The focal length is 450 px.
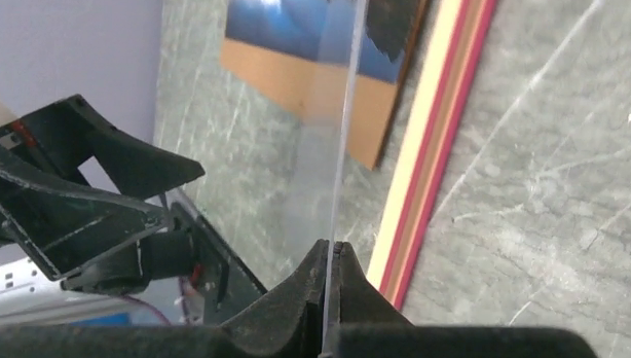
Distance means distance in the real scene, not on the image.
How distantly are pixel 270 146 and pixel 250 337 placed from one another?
0.39 m

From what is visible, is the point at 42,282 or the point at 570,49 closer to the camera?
the point at 570,49

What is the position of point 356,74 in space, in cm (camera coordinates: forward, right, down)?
(33.0, 3.1, -7.7)

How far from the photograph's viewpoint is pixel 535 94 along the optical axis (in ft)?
0.72

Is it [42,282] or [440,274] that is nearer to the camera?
[440,274]

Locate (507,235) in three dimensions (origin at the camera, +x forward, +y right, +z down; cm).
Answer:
(23.3, 10.4, 3.0)

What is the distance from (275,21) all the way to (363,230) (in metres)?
0.22

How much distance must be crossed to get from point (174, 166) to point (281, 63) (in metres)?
0.14

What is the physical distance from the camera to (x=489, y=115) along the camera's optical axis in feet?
0.79

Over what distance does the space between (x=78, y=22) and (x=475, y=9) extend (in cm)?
66.4

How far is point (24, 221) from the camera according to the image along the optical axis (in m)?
0.29

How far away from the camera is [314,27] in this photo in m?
0.38

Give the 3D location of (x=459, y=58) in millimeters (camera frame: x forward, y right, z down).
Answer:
(245, 81, -67)

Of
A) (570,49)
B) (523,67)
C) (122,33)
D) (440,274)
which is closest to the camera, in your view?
(570,49)

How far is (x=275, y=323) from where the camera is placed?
0.257 feet

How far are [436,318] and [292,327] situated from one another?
0.741ft

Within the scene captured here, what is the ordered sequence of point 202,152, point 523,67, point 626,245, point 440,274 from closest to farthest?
1. point 626,245
2. point 523,67
3. point 440,274
4. point 202,152

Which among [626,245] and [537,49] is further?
[537,49]

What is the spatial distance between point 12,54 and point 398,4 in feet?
2.07

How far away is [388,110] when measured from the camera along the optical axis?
0.987 ft

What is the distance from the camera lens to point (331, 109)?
357 millimetres

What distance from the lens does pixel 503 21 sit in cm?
23.5

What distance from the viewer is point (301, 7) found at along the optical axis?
0.39 metres
